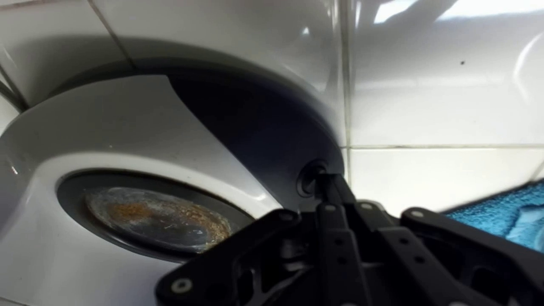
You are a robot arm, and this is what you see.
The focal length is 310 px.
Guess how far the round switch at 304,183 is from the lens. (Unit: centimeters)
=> 17.0
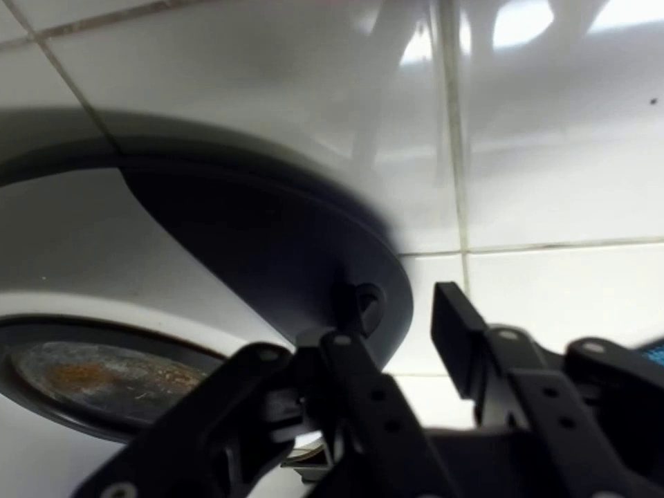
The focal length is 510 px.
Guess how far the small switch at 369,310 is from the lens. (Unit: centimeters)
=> 17.6
